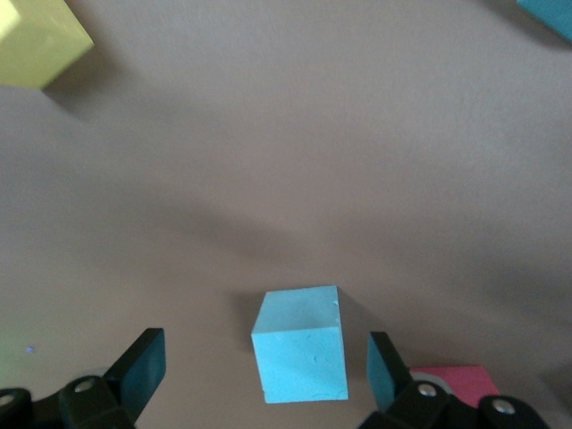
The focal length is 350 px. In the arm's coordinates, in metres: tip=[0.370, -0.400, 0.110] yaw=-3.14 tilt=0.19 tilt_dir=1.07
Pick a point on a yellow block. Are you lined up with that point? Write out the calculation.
Yellow block: pixel (42, 36)
Where the gripper would land: (289, 258)
Error right in the image ≈ -0.143 m
Error up in the image ≈ 0.158 m
Image right, in the arm's axes = (cos(yaw), sin(yaw)) = (cos(-3.14), sin(-3.14)) = (-1.000, -0.002)
Image up, in the arm's axes = (-sin(yaw), cos(yaw)) = (0.002, -1.000)
Move = error right × image right + error up × image up = -0.143 × (-1.000, -0.002) + 0.158 × (0.002, -1.000) = (0.143, -0.158) m
Target = tip + move = (0.370, -0.400) + (0.143, -0.158) = (0.513, -0.558) m
Distance to move = √(0.143² + (-0.158)²) = 0.213 m
Lined up (within 0.02 m)? 0.213 ≥ 0.02, so no
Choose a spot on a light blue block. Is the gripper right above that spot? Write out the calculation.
Light blue block: pixel (297, 332)
Where the gripper would land: (289, 258)
Error right in the image ≈ 0.010 m
Error up in the image ≈ -0.029 m
Image right, in the arm's axes = (cos(yaw), sin(yaw)) = (cos(-3.14), sin(-3.14)) = (-1.000, -0.002)
Image up, in the arm's axes = (-sin(yaw), cos(yaw)) = (0.002, -1.000)
Move = error right × image right + error up × image up = 0.010 × (-1.000, -0.002) + (-0.029) × (0.002, -1.000) = (-0.010, 0.029) m
Target = tip + move = (0.370, -0.400) + (-0.010, 0.029) = (0.360, -0.371) m
Distance to move = √((-0.010)² + 0.029²) = 0.031 m
Lined up (within 0.02 m)? 0.031 ≥ 0.02, so no
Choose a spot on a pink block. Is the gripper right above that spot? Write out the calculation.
Pink block: pixel (469, 382)
Where the gripper would land: (289, 258)
Error right in the image ≈ 0.144 m
Error up in the image ≈ -0.096 m
Image right, in the arm's axes = (cos(yaw), sin(yaw)) = (cos(-3.14), sin(-3.14)) = (-1.000, -0.002)
Image up, in the arm's axes = (-sin(yaw), cos(yaw)) = (0.002, -1.000)
Move = error right × image right + error up × image up = 0.144 × (-1.000, -0.002) + (-0.096) × (0.002, -1.000) = (-0.144, 0.096) m
Target = tip + move = (0.370, -0.400) + (-0.144, 0.096) = (0.226, -0.304) m
Distance to move = √((-0.144)² + 0.096²) = 0.173 m
Lined up (within 0.02 m)? 0.173 ≥ 0.02, so no
